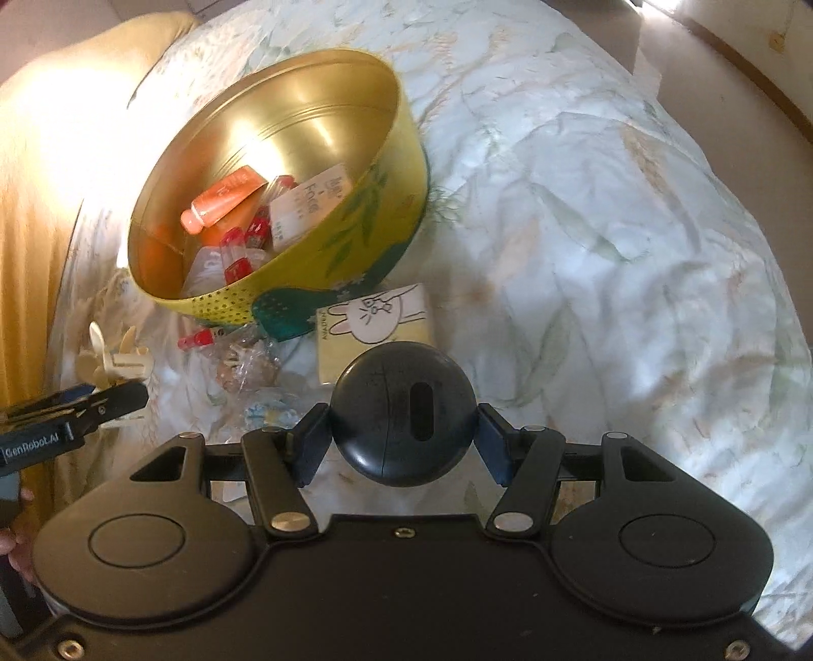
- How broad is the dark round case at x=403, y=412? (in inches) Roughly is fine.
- approximately 2 in
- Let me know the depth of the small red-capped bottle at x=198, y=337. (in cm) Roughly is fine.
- approximately 24 cm
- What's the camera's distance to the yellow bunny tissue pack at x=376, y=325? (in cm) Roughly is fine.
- approximately 23 cm
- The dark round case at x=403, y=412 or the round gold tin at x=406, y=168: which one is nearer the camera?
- the dark round case
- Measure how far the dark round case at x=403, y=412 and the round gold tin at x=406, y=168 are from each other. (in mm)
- approximately 177 mm
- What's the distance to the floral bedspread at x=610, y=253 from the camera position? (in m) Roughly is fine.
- approximately 0.23 m
